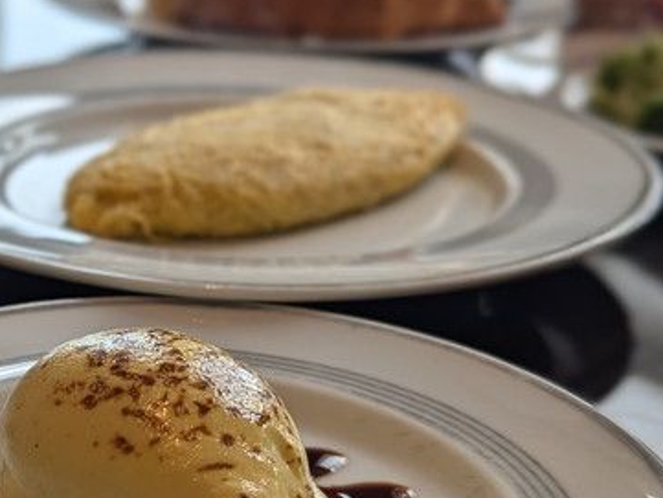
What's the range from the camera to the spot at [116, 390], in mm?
493
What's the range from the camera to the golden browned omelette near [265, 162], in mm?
691
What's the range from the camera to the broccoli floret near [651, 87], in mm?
788
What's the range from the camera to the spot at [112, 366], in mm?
499
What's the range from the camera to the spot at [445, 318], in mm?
645
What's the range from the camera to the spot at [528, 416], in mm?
538
